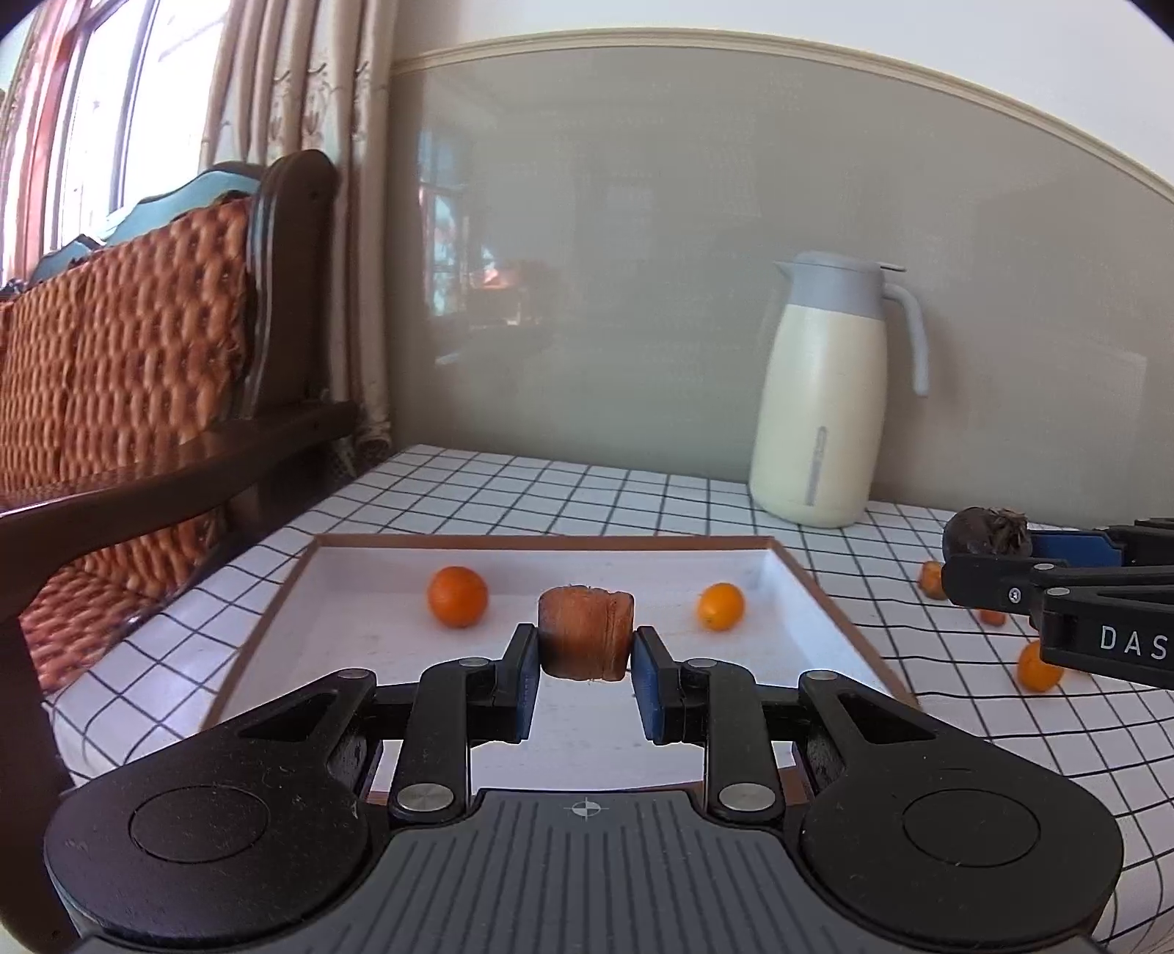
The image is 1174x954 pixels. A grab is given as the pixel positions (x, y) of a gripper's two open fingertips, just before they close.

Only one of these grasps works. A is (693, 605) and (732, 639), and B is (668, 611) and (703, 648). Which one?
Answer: A

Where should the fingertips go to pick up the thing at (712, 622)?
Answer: [[680, 612], [756, 627]]

